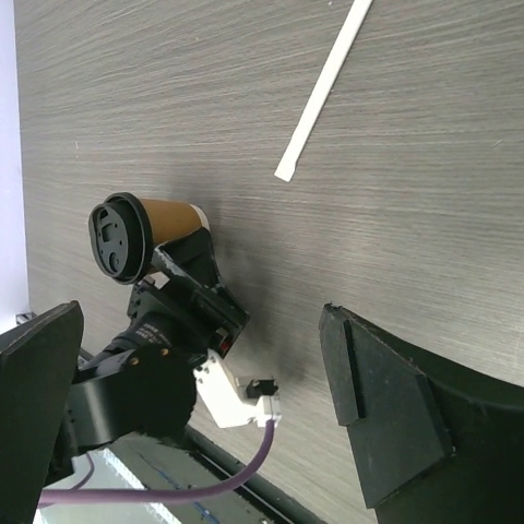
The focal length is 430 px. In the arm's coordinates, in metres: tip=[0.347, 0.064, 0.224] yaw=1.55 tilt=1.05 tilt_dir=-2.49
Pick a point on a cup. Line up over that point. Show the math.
Cup: pixel (128, 224)
Going straight down, the gripper lands at: (431, 263)
Gap right in the picture ≈ -0.214 m
Gap up in the picture ≈ 0.022 m
Picture right, in the arm's axes = (cos(yaw), sin(yaw)) = (cos(1.55), sin(1.55)) = (0.021, 1.000)
Picture up, in the arm's axes = (-sin(yaw), cos(yaw)) = (-1.000, 0.021)
Move = gap right * picture right + gap up * picture up = -0.214 * (0.021, 1.000) + 0.022 * (-1.000, 0.021) = (-0.026, -0.214) m
New position = tip + move = (0.347, 0.064) + (-0.026, -0.214) = (0.321, -0.150) m
Distance to move = sqrt((-0.026)^2 + (-0.214)^2) = 0.216 m
Lined up already (within 0.02 m)? 0.216 >= 0.02, so no
